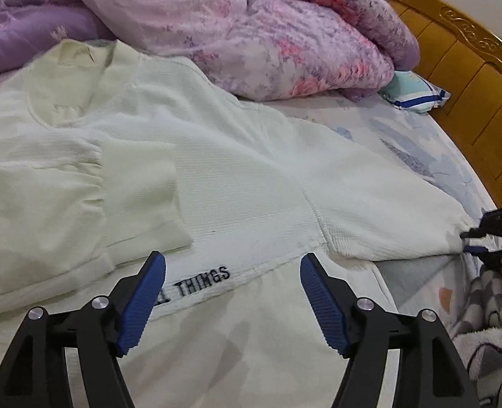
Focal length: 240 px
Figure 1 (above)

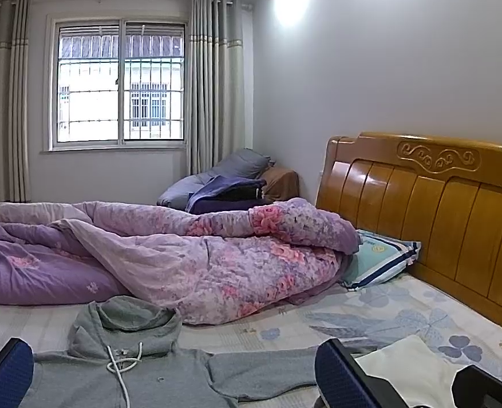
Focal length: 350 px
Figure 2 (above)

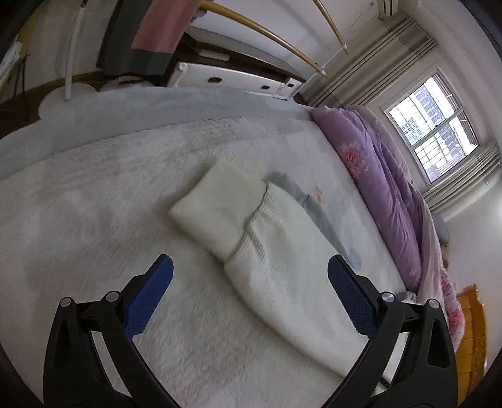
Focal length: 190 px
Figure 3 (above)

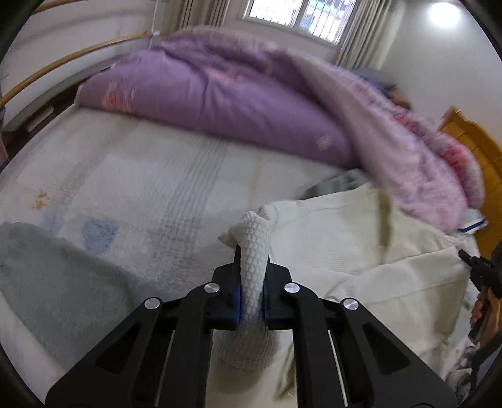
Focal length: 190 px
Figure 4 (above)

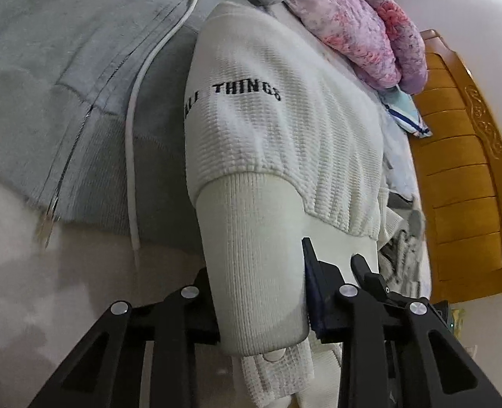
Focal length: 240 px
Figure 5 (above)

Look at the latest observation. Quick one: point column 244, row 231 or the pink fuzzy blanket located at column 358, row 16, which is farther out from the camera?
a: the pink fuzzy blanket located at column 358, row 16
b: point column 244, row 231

a

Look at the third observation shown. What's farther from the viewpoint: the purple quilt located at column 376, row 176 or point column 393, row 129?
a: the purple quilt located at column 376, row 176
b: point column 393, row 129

b

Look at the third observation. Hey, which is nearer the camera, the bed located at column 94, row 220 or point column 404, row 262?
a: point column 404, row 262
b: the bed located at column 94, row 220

b

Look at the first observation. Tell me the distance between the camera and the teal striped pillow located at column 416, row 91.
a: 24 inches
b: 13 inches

a

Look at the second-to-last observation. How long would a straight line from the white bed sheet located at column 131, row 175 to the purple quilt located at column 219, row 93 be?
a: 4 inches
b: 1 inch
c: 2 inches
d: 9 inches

d

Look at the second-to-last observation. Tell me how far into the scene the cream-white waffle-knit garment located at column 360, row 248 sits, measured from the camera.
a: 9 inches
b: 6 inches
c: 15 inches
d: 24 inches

a

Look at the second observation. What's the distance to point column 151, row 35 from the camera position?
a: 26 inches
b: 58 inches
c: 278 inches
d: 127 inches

d

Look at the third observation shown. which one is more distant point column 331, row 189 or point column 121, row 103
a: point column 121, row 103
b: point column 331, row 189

b

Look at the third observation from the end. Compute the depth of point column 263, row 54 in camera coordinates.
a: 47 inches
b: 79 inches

a

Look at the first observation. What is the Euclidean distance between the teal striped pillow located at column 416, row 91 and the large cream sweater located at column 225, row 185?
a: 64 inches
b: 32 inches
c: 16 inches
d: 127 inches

b

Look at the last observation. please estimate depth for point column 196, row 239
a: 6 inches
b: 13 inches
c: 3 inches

a

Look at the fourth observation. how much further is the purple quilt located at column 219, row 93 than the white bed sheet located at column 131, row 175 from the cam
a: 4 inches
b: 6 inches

a

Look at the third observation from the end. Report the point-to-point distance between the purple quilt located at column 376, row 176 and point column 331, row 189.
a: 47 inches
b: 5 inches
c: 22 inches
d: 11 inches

d

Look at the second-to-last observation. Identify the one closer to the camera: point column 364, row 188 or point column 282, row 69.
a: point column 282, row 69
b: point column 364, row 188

b

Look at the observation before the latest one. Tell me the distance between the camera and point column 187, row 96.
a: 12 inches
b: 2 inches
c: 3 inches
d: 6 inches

a

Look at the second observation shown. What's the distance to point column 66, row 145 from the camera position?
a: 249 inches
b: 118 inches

b

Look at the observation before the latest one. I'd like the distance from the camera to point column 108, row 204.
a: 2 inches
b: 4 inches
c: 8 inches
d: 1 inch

c

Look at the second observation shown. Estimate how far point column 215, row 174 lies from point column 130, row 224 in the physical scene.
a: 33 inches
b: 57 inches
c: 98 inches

b

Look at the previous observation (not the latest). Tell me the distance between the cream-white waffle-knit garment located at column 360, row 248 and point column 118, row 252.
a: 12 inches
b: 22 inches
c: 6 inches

a

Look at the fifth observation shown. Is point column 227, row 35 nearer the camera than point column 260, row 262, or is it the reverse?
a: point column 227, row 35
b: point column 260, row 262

b

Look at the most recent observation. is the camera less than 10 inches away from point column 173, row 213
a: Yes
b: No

a

